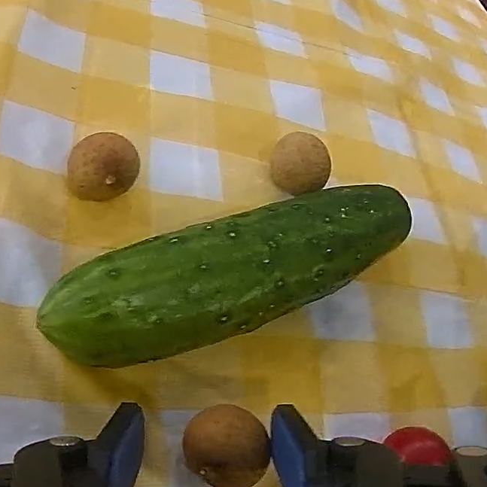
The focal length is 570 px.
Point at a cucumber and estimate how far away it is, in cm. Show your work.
Position in the image: (203, 284)
Edges: (209, 222), (243, 333)
Span in pixels = √((243 − 209)² + (333 − 222)²) = 116 px
True span ≈ 3.5 cm
Depth = focal length × true span ÷ span in pixels = 570 × 3.5 ÷ 116 = 17.2 cm
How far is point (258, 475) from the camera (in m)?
0.158
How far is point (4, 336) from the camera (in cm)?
15.6
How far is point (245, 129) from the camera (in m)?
0.246
